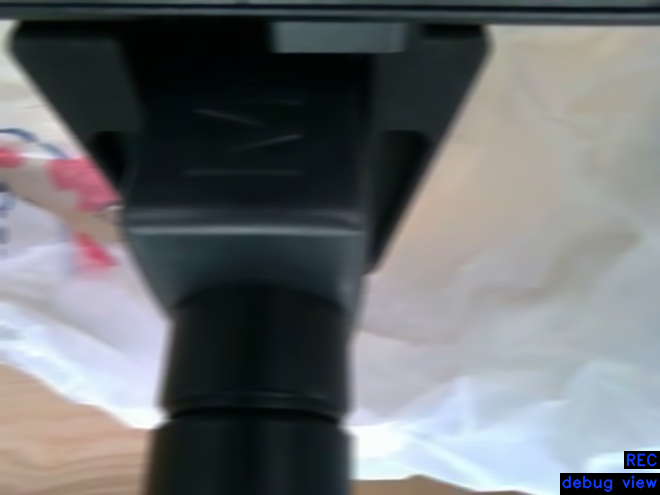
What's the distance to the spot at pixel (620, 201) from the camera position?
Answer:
121 millimeters
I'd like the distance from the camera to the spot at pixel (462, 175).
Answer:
180 millimeters
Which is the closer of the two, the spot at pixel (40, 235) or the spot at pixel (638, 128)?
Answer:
the spot at pixel (638, 128)
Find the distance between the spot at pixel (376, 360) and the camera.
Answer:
161 millimeters
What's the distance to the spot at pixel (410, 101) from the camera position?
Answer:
72 millimeters
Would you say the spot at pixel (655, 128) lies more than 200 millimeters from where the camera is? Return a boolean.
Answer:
false
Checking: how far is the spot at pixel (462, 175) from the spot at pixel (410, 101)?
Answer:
115 millimeters
